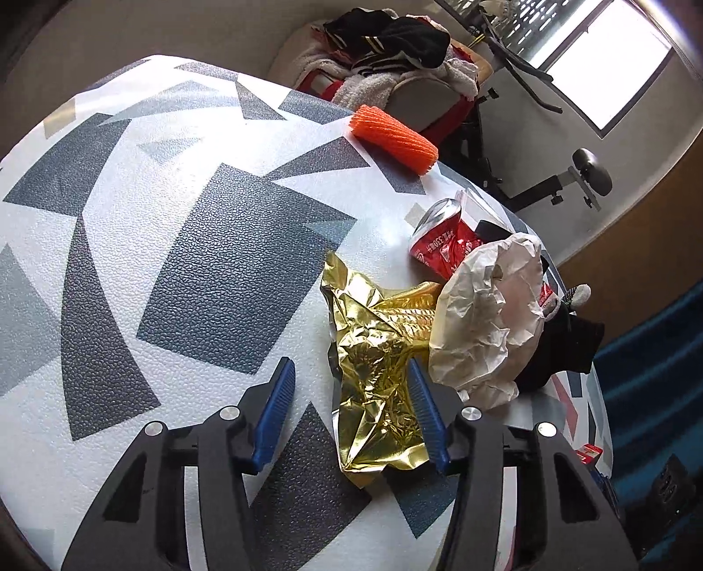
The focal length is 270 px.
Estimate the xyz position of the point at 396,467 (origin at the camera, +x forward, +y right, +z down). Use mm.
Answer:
(102, 21, 78)

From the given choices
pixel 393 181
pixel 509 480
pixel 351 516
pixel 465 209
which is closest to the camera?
pixel 351 516

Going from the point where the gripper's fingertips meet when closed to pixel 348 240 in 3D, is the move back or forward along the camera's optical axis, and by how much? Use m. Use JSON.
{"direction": "forward", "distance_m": 0.066}

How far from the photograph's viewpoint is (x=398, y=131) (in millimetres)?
289

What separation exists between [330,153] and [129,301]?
0.23 meters

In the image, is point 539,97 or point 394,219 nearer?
point 394,219

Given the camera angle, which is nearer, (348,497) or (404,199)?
(348,497)

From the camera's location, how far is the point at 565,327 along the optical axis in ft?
0.59

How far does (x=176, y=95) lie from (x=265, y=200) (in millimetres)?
209

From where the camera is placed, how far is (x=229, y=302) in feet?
0.43

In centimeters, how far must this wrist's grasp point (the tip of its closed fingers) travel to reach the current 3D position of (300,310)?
4.1

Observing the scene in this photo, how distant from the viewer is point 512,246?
0.14m

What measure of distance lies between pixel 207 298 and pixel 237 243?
0.134 ft

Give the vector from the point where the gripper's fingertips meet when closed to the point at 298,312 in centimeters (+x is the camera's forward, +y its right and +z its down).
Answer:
(1.7, -2.8, -2.4)

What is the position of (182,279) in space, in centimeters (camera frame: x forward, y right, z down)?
(12.3, -8.8, -0.7)

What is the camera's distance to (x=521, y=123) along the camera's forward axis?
914mm

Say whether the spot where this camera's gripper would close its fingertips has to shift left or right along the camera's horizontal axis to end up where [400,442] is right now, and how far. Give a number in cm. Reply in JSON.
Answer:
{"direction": "right", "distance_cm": 2.4}

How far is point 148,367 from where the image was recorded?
0.310 ft

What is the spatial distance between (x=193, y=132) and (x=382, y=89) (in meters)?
0.56

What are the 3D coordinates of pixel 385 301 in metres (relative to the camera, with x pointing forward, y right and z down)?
(0.143, 0.019, 0.005)

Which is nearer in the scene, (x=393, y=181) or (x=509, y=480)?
(x=509, y=480)

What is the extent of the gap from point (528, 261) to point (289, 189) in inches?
7.02

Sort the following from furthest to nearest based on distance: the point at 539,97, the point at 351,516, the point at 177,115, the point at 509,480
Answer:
1. the point at 539,97
2. the point at 177,115
3. the point at 509,480
4. the point at 351,516

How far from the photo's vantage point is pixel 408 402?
0.12 m

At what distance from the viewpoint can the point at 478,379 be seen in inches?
4.64

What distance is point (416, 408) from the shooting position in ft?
0.32

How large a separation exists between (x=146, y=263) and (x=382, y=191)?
0.22m
